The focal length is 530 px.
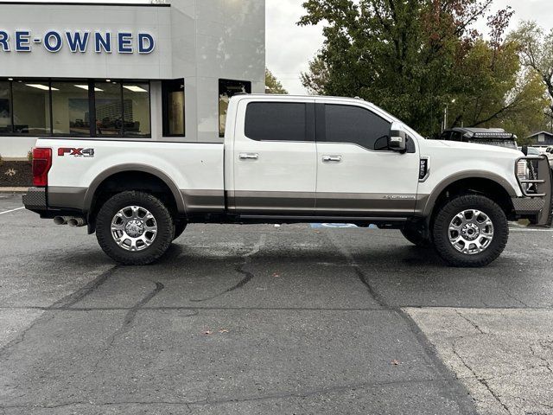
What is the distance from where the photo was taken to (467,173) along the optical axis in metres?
6.59

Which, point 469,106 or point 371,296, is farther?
point 469,106

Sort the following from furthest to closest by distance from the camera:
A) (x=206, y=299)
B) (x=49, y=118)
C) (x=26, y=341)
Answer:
(x=49, y=118) → (x=206, y=299) → (x=26, y=341)

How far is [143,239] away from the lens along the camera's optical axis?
6742mm

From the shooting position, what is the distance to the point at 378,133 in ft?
22.1

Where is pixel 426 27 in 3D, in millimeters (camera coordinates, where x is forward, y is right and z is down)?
(14523, 4097, -4924)

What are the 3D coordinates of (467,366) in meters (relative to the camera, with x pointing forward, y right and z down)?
(3.81, 1.36, 1.14)

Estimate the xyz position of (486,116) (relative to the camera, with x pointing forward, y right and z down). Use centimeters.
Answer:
(3002, 1184, -515)

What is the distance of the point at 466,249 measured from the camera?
678cm

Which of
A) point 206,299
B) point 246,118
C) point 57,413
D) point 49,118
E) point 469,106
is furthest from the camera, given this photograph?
point 469,106

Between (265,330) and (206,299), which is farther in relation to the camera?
(206,299)

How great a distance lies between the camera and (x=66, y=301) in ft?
17.3

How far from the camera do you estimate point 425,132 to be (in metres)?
15.2

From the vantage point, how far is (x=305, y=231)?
9.92 metres

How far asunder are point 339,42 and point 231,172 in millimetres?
10186

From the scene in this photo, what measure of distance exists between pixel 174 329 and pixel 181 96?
647 inches

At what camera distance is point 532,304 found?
532 cm

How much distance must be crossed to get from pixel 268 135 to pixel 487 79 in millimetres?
11261

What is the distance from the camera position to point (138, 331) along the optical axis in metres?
4.42

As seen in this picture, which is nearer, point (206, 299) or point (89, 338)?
point (89, 338)

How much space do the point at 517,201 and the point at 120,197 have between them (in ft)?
16.4

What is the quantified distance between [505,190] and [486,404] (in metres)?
4.07

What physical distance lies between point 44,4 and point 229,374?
63.6 feet
